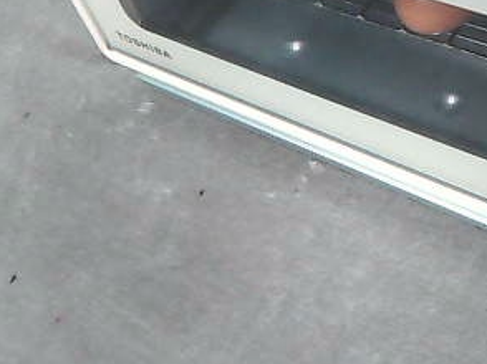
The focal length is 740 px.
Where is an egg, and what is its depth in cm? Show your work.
Position in the image: (426, 17)
Endpoints: (395, 7), (457, 26)
Apparent span = sqrt((457 - 395)^2 + (26 - 7)^2) = 65 px
Actual span ≈ 2.6 cm
Distance from the camera = focal length * actual span / apparent span = 740 * 2.6 / 65 = 29.6 cm
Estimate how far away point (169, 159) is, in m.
0.462
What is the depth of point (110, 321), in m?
0.417
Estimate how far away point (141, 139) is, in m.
0.475
